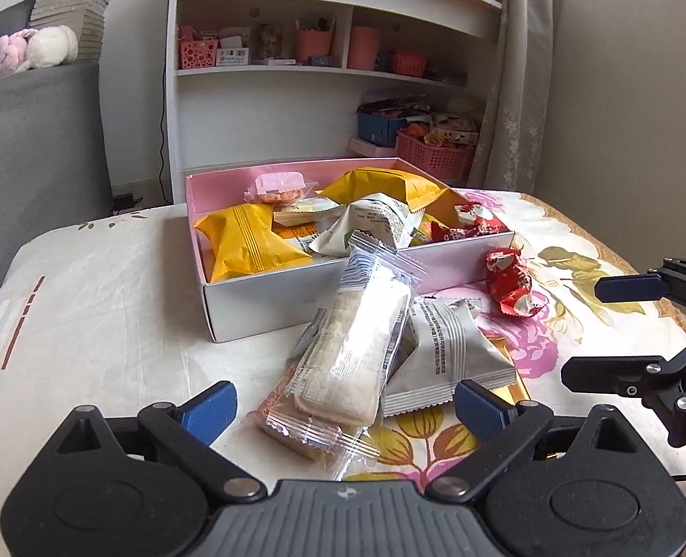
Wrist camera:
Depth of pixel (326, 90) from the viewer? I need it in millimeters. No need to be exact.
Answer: 1121
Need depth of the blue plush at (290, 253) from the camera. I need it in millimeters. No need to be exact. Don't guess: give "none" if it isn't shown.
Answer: none
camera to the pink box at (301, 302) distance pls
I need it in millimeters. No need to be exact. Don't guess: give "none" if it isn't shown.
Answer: 223
